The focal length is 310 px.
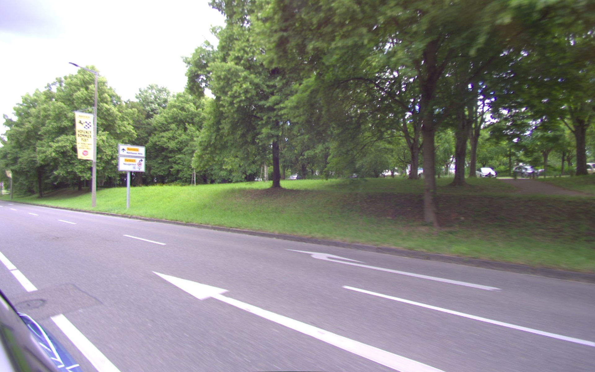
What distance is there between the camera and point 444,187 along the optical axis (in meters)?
18.1

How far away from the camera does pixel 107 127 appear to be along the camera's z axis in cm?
4296

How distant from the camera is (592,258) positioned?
5793 millimetres

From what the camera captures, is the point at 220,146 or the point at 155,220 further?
the point at 220,146

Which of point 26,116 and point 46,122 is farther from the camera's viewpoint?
point 26,116

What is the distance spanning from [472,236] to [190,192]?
20243 millimetres

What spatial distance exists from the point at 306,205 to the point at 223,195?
26.5 ft

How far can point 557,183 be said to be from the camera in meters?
17.0

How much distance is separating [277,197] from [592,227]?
41.6ft

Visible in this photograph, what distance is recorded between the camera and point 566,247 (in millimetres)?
6591

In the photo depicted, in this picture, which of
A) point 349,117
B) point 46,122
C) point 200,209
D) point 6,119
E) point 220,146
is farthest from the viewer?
point 6,119

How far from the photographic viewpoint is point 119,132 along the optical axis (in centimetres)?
4576

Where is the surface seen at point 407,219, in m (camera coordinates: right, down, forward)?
(4.03, 1.15, 10.82)

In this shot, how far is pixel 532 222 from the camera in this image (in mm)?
8823

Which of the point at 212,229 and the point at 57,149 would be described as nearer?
the point at 212,229

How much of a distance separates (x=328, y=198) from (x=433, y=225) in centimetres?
616

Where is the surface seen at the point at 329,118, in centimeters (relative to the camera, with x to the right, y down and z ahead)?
(137, -243, 1167)

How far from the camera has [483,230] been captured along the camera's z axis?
29.0ft

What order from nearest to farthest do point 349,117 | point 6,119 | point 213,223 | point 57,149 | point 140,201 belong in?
1. point 349,117
2. point 213,223
3. point 140,201
4. point 57,149
5. point 6,119

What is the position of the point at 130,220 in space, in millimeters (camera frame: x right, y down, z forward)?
(-8103, 1713, 15473)

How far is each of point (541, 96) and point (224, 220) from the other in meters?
11.6

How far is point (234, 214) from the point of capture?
47.7 feet

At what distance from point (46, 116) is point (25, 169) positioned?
12305 mm
